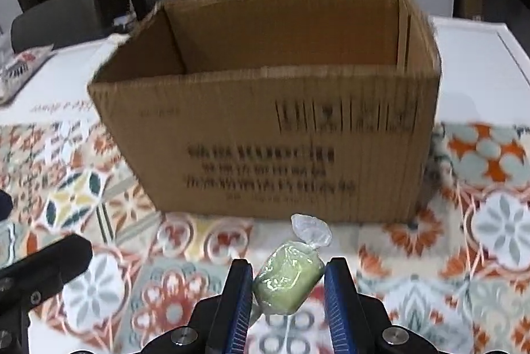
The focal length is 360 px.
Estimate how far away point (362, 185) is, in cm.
24.9
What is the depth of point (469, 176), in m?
0.312
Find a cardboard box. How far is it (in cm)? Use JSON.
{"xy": [275, 103], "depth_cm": 20.2}
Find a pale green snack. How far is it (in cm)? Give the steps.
Pixel: (294, 269)
Endpoints: (265, 263), (307, 295)
Size in the image = sqrt((307 - 265)^2 + (295 - 263)^2) = 53 px
Real size: about 2.0 cm
Distance from the camera = focal length * real size / size in the image = 360 * 2.0 / 53 = 13.6 cm
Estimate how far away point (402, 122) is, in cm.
19.9
